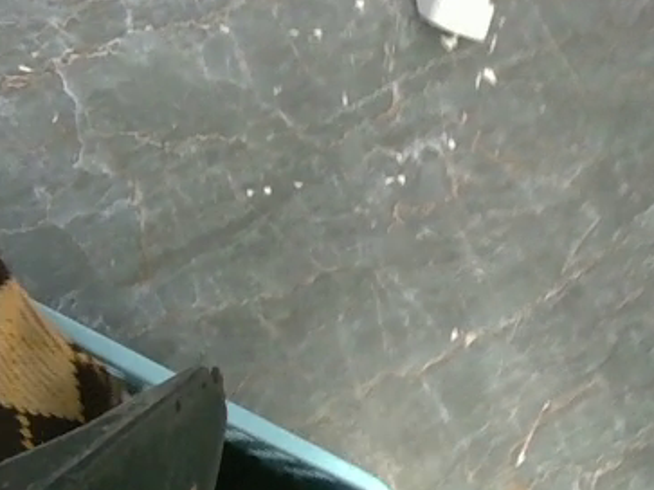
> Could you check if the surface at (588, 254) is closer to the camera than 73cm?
Yes
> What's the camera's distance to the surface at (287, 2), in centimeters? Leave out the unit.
36.0
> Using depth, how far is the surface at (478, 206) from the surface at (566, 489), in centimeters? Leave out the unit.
13.9
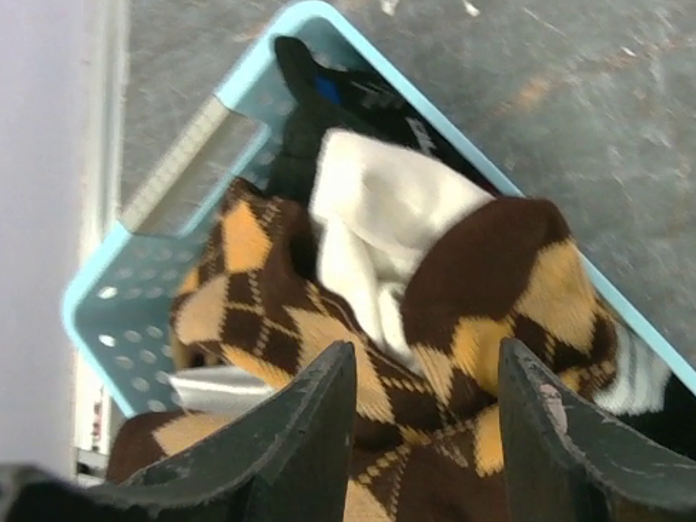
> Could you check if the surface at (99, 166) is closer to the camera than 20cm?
No
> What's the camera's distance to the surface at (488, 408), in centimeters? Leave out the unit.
21.2
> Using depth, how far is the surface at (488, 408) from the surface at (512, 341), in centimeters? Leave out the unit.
7.9
